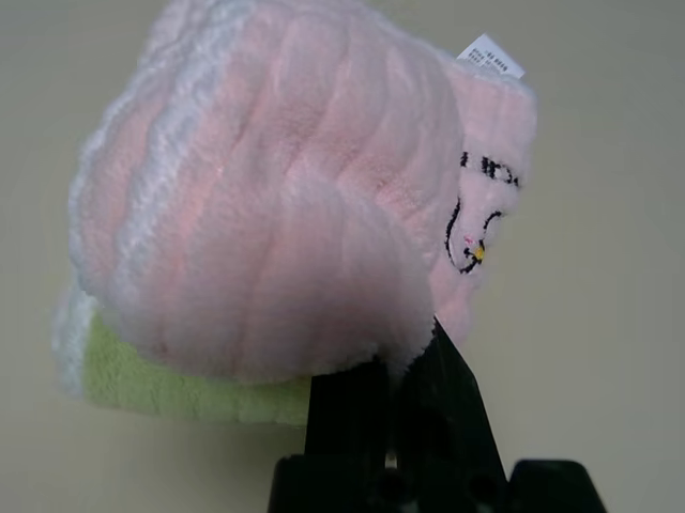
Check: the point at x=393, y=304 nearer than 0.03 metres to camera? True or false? False.
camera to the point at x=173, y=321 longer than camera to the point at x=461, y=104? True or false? False.
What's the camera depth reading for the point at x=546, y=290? 0.203 metres.
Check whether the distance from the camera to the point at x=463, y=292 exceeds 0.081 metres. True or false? True.
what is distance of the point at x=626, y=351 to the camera 0.187 metres.
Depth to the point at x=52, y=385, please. 0.165 metres.
